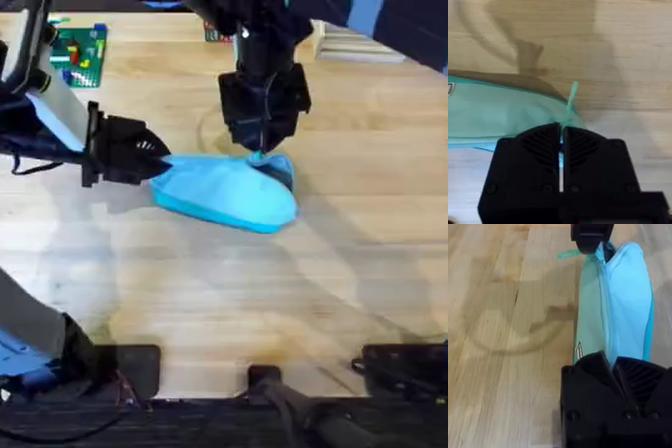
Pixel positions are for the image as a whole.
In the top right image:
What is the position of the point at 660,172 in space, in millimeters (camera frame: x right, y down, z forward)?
(172, 103, 390)

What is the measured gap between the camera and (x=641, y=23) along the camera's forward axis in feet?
0.81

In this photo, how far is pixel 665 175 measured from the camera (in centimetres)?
39.5

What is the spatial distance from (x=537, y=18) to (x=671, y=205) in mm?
423

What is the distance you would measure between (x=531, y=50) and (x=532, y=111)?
0.08m

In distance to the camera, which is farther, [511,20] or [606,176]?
[511,20]

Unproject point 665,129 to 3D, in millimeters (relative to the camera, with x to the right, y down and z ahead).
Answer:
(156, 26, 337)

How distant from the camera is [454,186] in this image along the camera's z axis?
361mm

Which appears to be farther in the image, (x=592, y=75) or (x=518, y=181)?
(x=592, y=75)

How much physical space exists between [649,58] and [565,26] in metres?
0.11

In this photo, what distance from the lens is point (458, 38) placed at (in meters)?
0.24

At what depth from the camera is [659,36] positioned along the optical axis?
0.26 meters

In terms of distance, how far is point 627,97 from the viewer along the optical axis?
299mm

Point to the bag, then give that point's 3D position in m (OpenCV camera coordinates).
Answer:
[469, 112], at (-0.088, 0.000, 0.221)

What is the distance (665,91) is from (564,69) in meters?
0.14

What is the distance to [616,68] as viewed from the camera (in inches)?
10.82

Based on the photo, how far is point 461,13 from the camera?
0.738 ft

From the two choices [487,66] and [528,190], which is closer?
[528,190]
